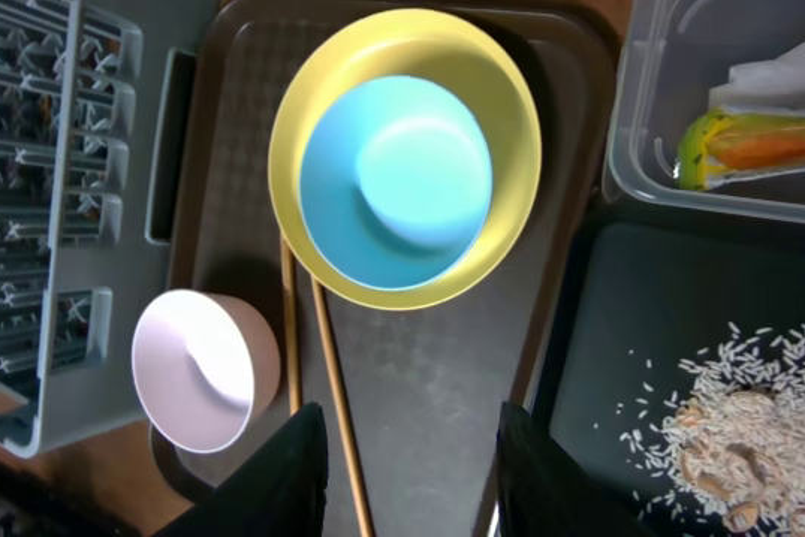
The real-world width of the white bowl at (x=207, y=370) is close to 12 cm.
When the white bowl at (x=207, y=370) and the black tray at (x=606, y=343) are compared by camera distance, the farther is the white bowl.
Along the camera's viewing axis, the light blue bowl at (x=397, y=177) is 32 cm out.
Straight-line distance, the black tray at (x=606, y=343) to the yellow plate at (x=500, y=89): 16 cm.
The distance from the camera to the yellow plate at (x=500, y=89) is 28 cm.
